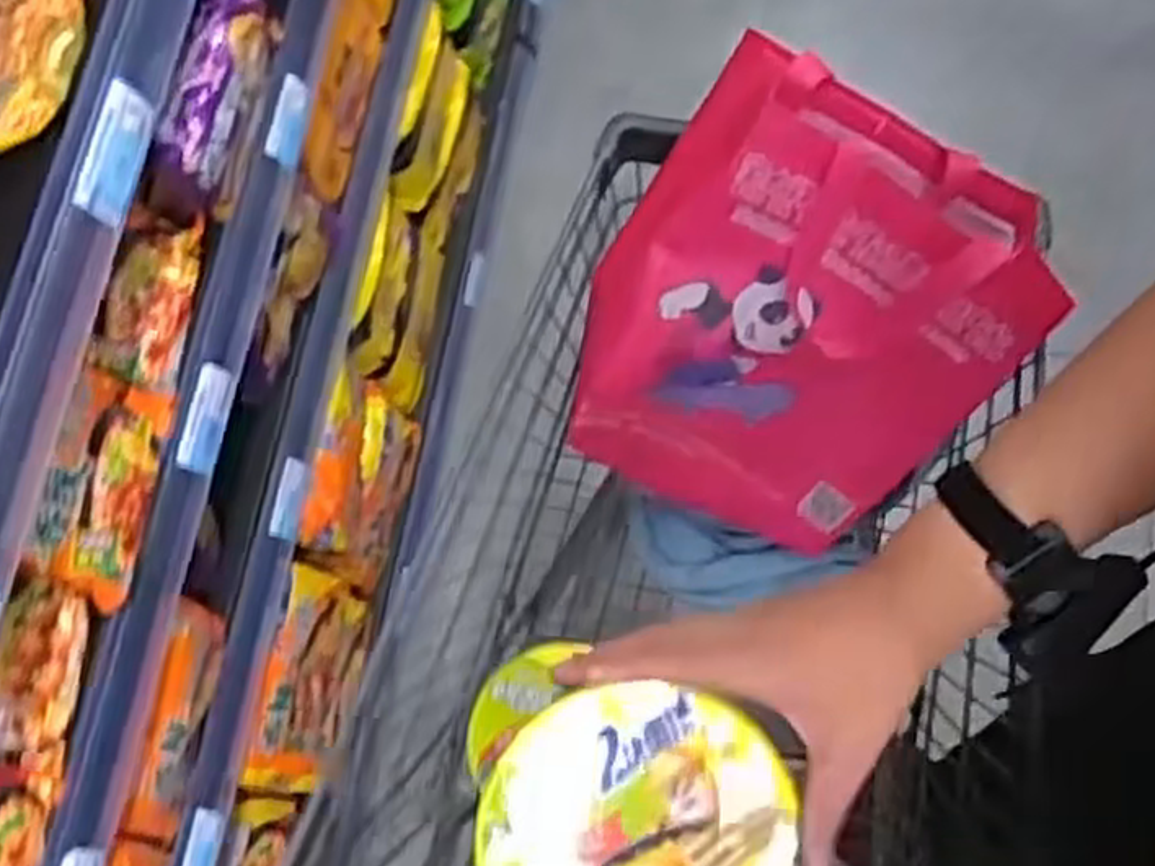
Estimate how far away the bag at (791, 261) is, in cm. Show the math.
Edge pixels: (896, 112), (655, 499)
Actual size ≈ 34.9 cm
Size in the image = √((896 − 655)² + (499 − 112)²) = 456 px
Focal length ≈ 1210 px
Distance from the camera = focal length × actual size / size in the image = 1210 × 34.9 / 456 = 92.6 cm
